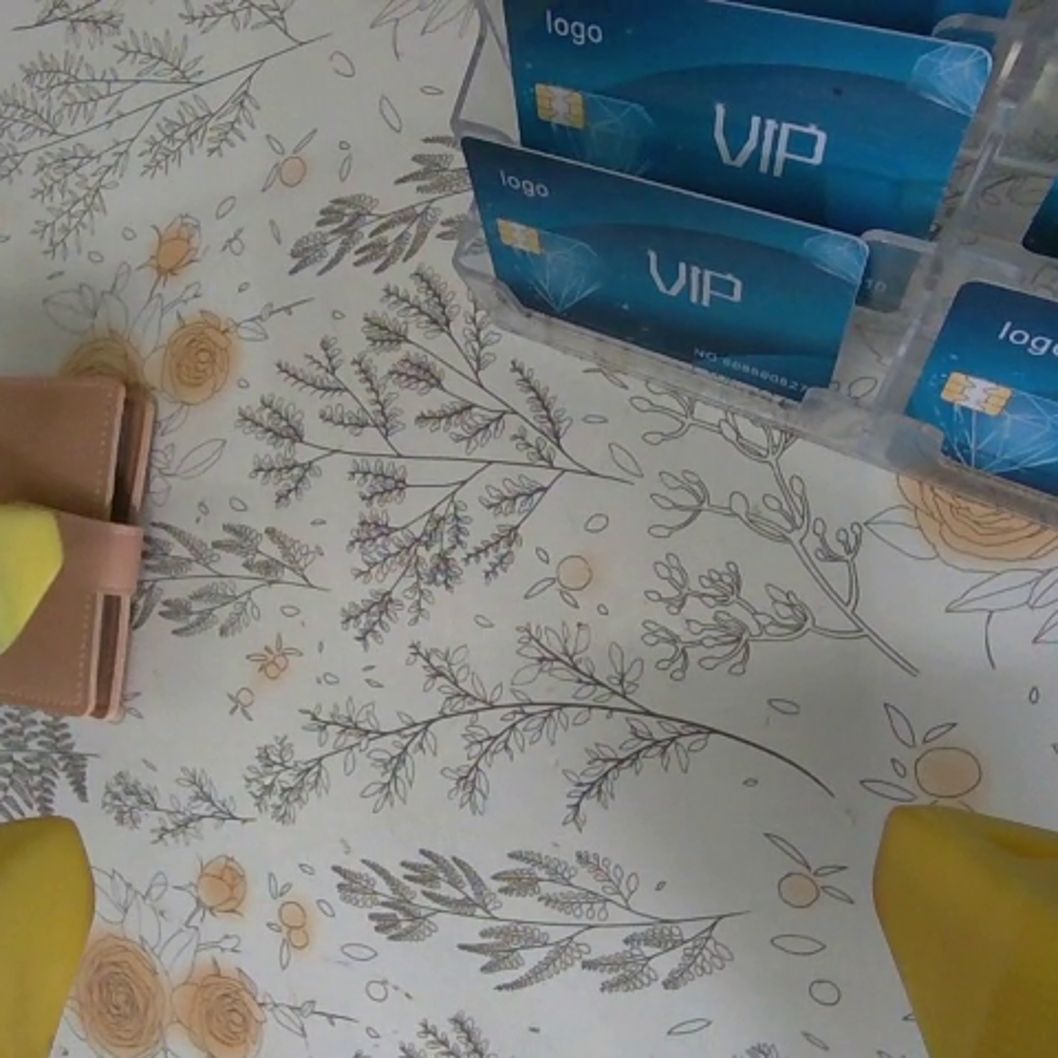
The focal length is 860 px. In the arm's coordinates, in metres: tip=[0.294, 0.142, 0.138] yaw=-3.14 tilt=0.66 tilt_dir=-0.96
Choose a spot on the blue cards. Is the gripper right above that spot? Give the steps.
Blue cards: pixel (666, 261)
Where the gripper would land: (690, 716)
Gap right in the picture ≈ 0.005 m (measured parallel to the ground, though from here the point appears left of the landing spot)
Gap up in the picture ≈ 0.098 m
Picture right, in the arm's axes = (cos(yaw), sin(yaw)) = (cos(-3.14), sin(-3.14)) = (-1.000, -0.002)
Picture up, in the arm's axes = (-sin(yaw), cos(yaw)) = (0.002, -1.000)
Move = gap right * picture right + gap up * picture up = 0.005 * (-1.000, -0.002) + 0.098 * (0.002, -1.000) = (-0.005, -0.098) m
New position = tip + move = (0.294, 0.142) + (-0.005, -0.098) = (0.289, 0.044) m
Length of the move = sqrt((-0.005)^2 + (-0.098)^2) = 0.098 m
Lined up (within 0.02 m)? 0.098 >= 0.02, so no
